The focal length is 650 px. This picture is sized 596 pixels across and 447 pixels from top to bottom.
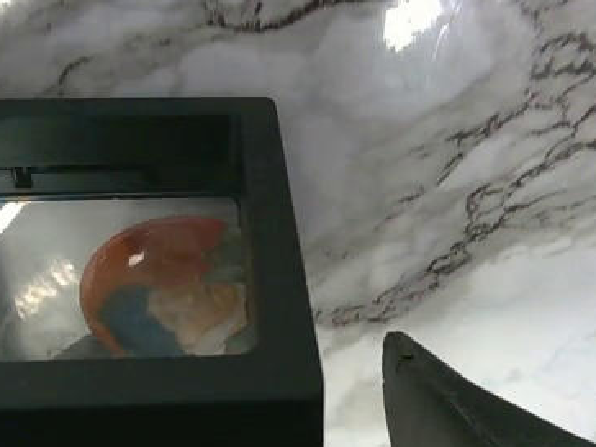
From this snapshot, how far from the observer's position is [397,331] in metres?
0.152

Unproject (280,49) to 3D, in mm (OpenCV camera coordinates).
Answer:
(-3, -31, 118)

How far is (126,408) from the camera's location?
0.064 m

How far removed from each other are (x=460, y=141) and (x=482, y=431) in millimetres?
64

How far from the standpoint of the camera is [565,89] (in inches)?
5.07

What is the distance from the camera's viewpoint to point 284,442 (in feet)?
0.225

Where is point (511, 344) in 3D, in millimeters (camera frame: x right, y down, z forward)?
(55, 31, 165)

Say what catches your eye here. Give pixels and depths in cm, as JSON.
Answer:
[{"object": "brooch", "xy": [166, 284], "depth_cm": 13.1}]

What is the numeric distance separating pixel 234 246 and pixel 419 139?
1.69 inches

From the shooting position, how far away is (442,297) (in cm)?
15.4

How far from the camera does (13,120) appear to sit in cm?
11.1

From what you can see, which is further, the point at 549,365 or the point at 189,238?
the point at 549,365

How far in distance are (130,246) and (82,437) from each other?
0.069 meters

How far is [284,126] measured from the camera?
0.415 feet

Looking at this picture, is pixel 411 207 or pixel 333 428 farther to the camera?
pixel 333 428

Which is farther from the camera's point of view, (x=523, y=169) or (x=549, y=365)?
(x=549, y=365)

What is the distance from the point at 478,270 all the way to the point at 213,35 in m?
0.081

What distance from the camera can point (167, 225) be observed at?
131 mm
